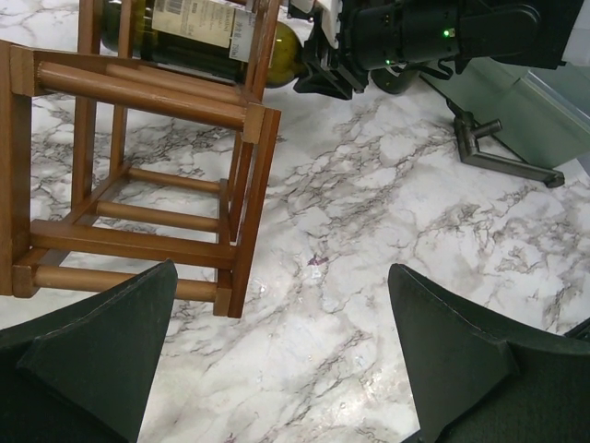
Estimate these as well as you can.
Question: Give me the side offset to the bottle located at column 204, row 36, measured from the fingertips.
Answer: 9.1 centimetres left

